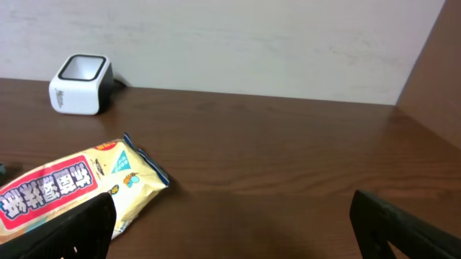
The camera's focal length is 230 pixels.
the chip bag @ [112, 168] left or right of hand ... Left.
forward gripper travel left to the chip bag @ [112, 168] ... 15.2 centimetres.
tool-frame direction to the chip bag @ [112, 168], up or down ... Down.
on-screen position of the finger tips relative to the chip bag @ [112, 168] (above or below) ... Below.
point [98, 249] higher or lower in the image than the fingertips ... Lower.
